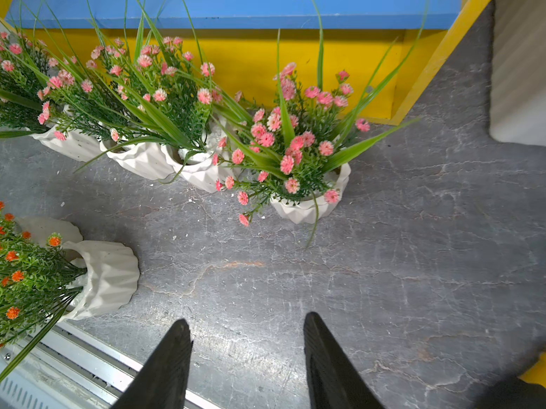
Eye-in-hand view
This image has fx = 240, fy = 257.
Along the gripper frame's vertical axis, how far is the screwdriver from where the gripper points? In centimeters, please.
14.3 cm down.
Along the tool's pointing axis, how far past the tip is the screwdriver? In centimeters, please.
5.2 cm.
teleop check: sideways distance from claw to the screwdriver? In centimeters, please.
24.1 cm to the right.
